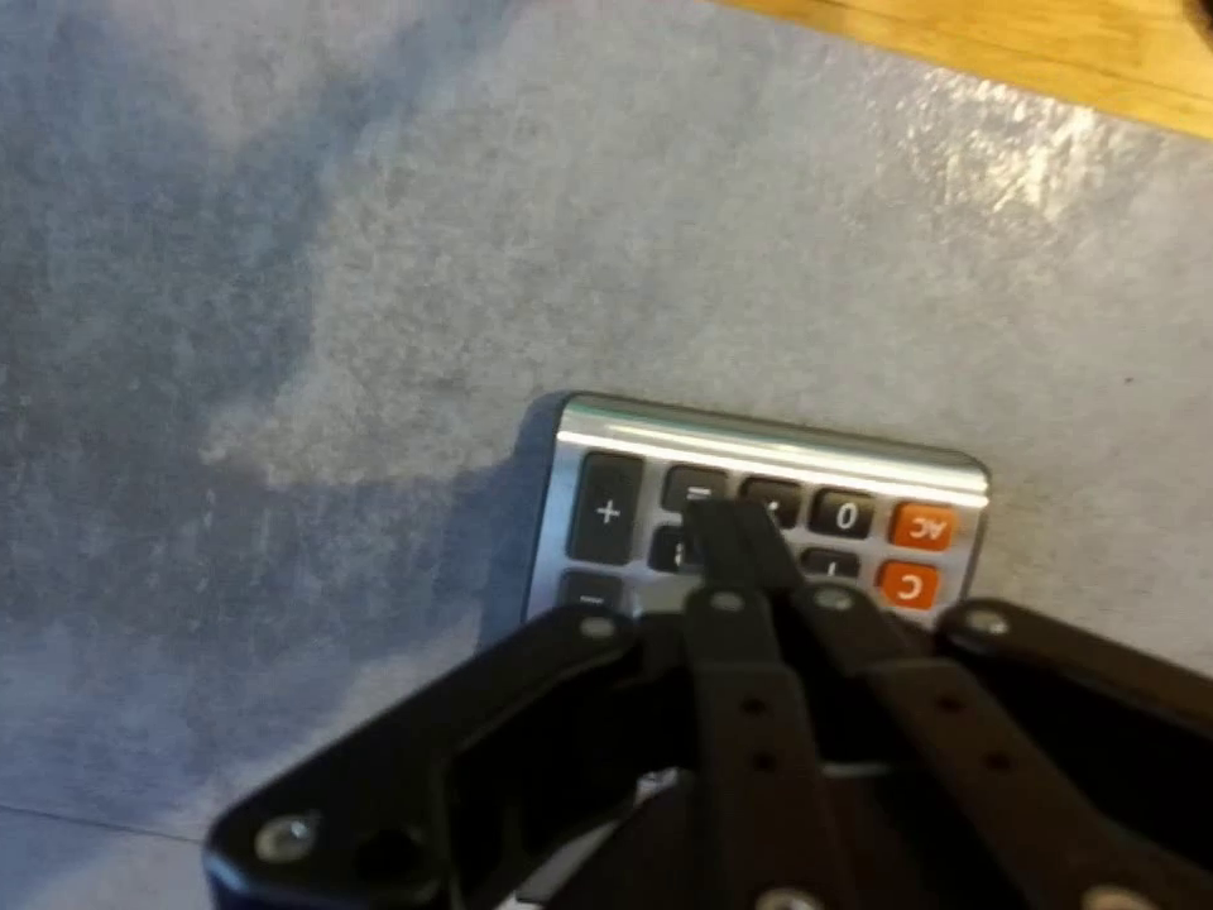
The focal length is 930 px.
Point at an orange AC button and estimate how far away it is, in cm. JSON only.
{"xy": [925, 522], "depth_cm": 21.1}
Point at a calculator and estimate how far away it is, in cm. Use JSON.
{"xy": [875, 501], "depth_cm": 21.0}
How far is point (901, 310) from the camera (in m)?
0.211
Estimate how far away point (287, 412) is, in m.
0.211
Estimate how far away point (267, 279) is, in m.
0.203
